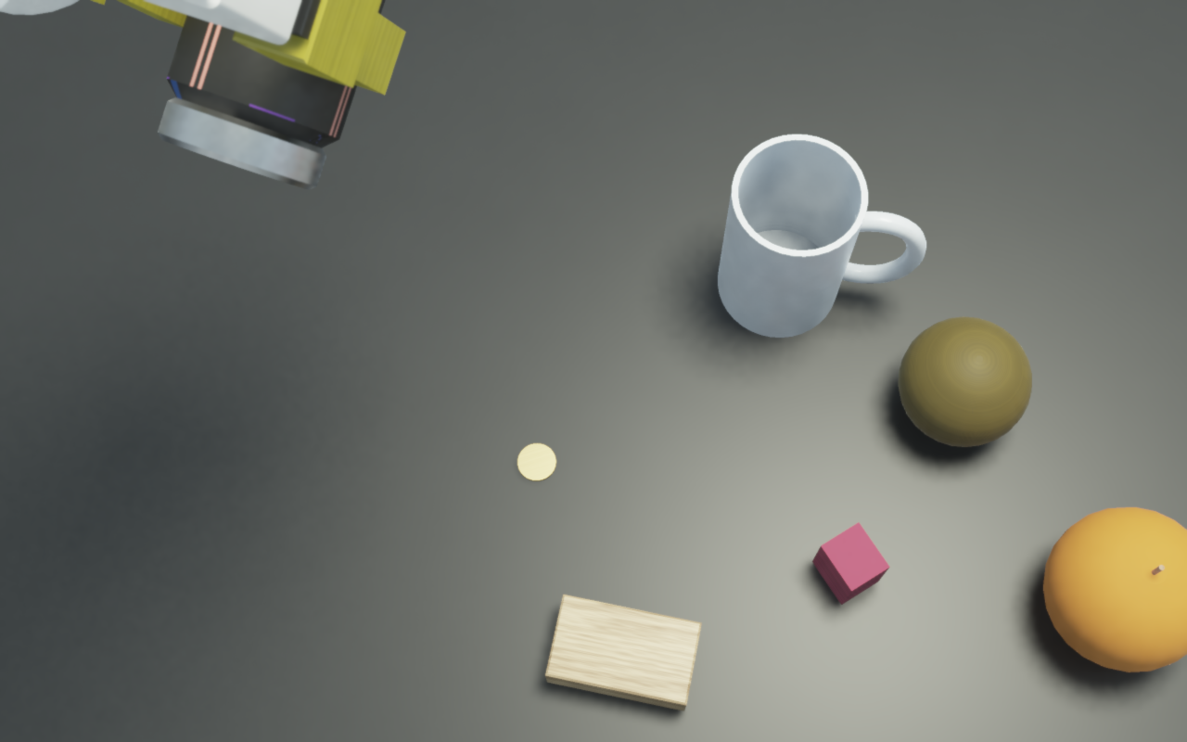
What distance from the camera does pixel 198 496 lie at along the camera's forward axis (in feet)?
2.546

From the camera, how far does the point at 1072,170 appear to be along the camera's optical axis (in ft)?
2.740

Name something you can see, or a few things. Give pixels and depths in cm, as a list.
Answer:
- jar (250,107): 47.9 cm

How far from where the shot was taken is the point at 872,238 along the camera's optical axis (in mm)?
822

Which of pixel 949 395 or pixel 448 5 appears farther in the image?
pixel 448 5

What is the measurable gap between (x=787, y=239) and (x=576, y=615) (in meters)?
0.243

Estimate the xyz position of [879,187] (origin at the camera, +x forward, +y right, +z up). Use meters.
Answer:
(0.833, 0.161, 0.103)

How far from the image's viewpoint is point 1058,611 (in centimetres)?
70.6

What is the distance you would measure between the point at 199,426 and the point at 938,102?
1.487 ft

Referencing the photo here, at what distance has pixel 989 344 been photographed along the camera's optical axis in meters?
0.729

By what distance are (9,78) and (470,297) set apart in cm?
30.9

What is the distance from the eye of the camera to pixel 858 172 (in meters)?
0.718

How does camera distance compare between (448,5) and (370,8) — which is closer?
(370,8)

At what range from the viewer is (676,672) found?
718 millimetres

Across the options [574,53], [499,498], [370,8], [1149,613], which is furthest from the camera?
[574,53]

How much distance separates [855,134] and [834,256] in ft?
0.516

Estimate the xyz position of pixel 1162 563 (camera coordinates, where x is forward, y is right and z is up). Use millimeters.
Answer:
(683, 263, -89)

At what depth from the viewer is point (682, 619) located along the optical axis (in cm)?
72.8
